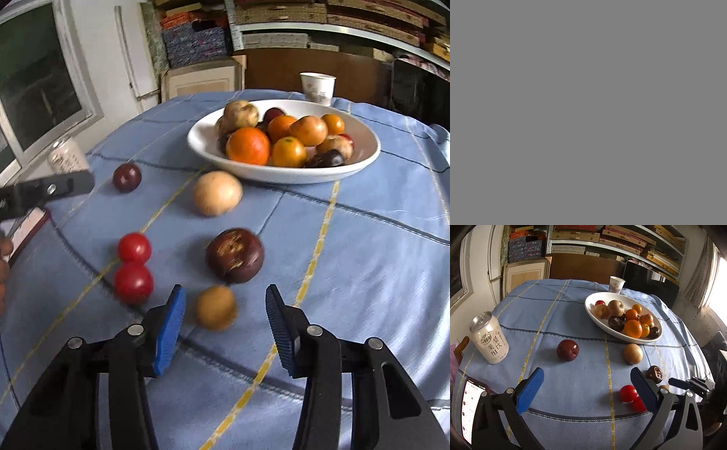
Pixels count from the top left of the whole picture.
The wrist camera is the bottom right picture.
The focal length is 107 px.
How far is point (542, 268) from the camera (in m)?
0.938
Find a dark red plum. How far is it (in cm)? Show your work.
Position in the image: (567, 350)
Opposite edges: (557, 346), (577, 354)
Span in the image = sqrt((577 - 557)**2 + (354 - 346)**2) = 22 px
Real span ~ 3.9 cm
Depth = focal length * real span / span in the image = 107 * 3.9 / 22 = 19.0 cm
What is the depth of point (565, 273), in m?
1.068
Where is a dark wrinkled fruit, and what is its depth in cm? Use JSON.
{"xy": [655, 374], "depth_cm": 17.5}
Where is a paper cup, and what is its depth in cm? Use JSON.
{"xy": [616, 284], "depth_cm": 41.3}
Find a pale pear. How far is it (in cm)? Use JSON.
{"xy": [633, 353], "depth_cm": 19.6}
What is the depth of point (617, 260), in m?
1.014
